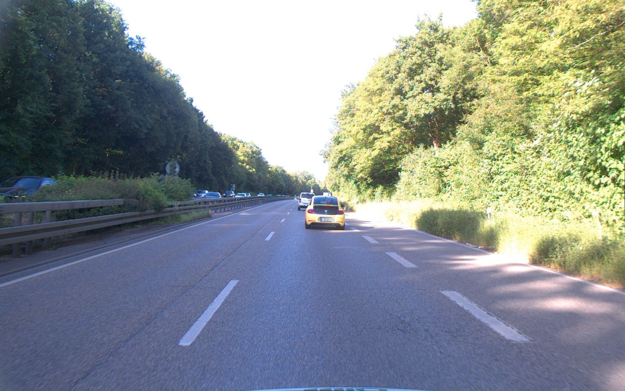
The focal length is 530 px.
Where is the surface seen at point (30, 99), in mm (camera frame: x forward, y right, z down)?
(39399, -21546, -6656)

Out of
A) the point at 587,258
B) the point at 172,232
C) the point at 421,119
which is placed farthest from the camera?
the point at 421,119

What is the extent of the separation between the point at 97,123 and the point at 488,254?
162ft

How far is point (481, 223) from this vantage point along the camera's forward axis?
58.0 feet

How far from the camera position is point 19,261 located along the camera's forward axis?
34.3 ft

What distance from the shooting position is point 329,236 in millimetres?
19367

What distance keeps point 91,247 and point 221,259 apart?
12.4ft

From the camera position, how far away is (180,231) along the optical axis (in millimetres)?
19305

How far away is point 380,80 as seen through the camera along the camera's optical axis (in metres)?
53.9

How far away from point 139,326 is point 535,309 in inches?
206

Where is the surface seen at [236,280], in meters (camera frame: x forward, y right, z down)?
(9.11, -1.40, 1.46)

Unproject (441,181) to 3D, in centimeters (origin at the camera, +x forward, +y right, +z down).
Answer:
(4101, 968, -83)

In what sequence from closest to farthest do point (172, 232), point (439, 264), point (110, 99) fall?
point (439, 264) < point (172, 232) < point (110, 99)

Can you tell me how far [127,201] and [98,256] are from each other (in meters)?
5.12

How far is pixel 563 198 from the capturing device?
18.6m

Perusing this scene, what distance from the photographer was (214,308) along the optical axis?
275 inches

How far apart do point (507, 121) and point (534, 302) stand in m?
17.5

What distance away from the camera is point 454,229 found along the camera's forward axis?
20.5 meters

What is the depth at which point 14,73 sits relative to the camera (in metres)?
40.0

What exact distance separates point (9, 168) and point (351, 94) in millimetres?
41375

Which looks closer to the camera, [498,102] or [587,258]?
[587,258]

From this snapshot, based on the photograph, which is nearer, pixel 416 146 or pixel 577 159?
pixel 577 159
